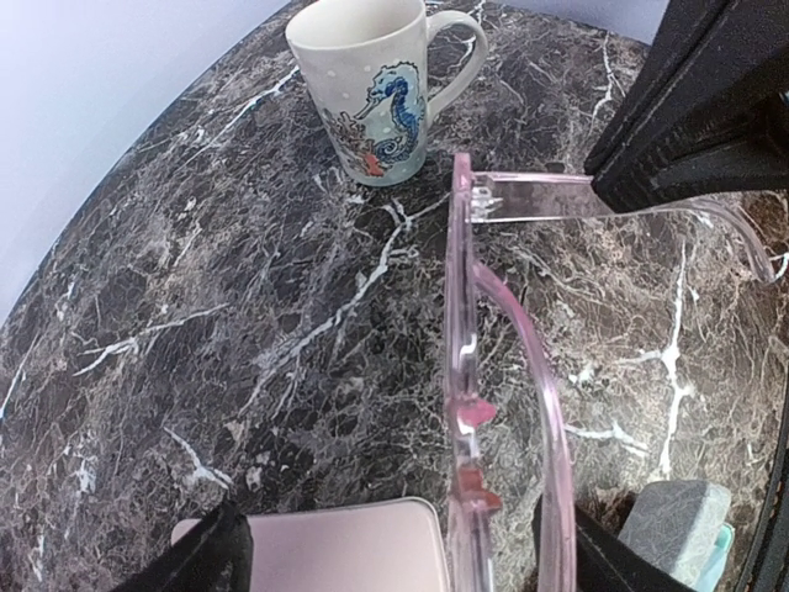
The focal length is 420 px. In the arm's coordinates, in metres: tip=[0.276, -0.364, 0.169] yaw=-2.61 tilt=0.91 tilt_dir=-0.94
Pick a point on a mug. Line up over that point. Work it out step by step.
Mug: pixel (360, 49)
Going straight down, the gripper lands at: (423, 511)
Offset right in the image ≈ -0.017 m
Offset up in the image ≈ 0.232 m
Image right, in the arm's axes = (cos(yaw), sin(yaw)) = (cos(-2.61), sin(-2.61)) = (-0.862, -0.507)
Image up, in the arm's axes = (-sin(yaw), cos(yaw)) = (0.507, -0.862)
Move = offset right × image right + offset up × image up = -0.017 × (-0.862, -0.507) + 0.232 × (0.507, -0.862) = (0.132, -0.191) m
Goal = tip + move = (0.276, -0.364) + (0.132, -0.191) = (0.408, -0.555) m
Distance to move = √(0.132² + (-0.191)²) = 0.232 m
Already lined up (within 0.02 m)? 0.232 ≥ 0.02, so no
